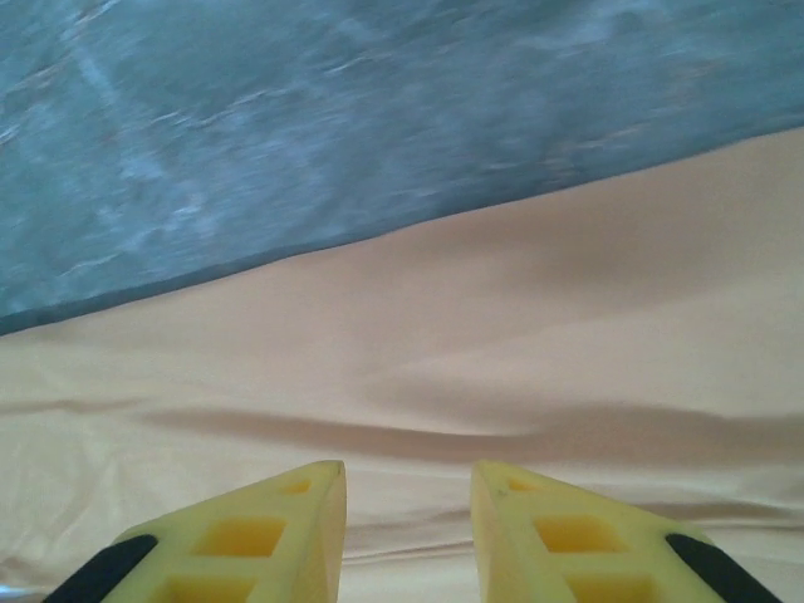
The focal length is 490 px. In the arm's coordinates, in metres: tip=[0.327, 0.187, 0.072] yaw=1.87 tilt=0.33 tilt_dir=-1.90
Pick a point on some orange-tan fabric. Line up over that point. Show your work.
Orange-tan fabric: pixel (598, 336)
Going straight down, the gripper lands at: (460, 368)
Error right in the image ≈ 0.038 m
Error up in the image ≈ 0.014 m
Image right, in the arm's axes = (cos(yaw), sin(yaw)) = (cos(1.87), sin(1.87)) = (-0.295, 0.956)
Image up, in the arm's axes = (-sin(yaw), cos(yaw)) = (-0.956, -0.295)
Move = error right × image right + error up × image up = 0.038 × (-0.295, 0.956) + 0.014 × (-0.956, -0.295) = (-0.025, 0.032) m
Target = tip + move = (0.327, 0.187) + (-0.025, 0.032) = (0.302, 0.219) m
Distance to move = √((-0.025)² + 0.032²) = 0.041 m
Lined up to begin with (within 0.02 m)? 0.041 ≥ 0.02, so no
